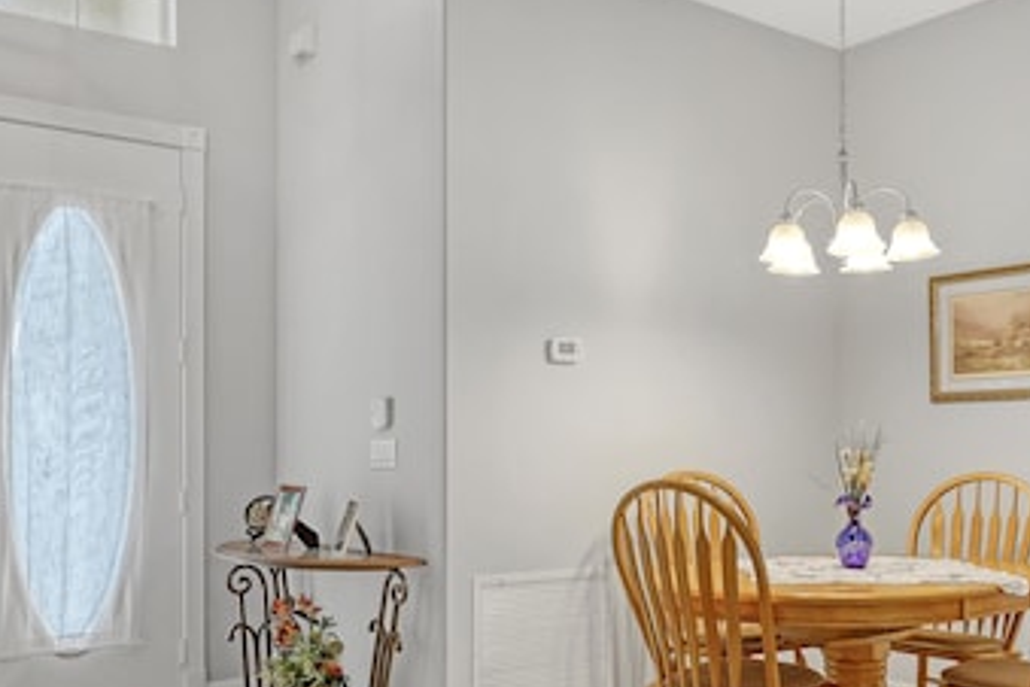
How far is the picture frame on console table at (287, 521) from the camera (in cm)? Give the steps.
Opposite edges: (296, 483), (278, 549)
True size ≈ 25.9 cm
Apparent size = √((296 − 278)² + (549 − 483)²) = 68 px
Focal length ≈ 1150 px
Distance = focal length × true size / apparent size = 1150 × 25.9 / 68 = 438.0 cm
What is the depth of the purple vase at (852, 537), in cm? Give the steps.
Opposite edges: (854, 506), (854, 570)
True size ≈ 19.2 cm
Apparent size = 570 − 506 = 64 px
Distance = focal length × true size / apparent size = 1150 × 19.2 / 64 = 345.0 cm
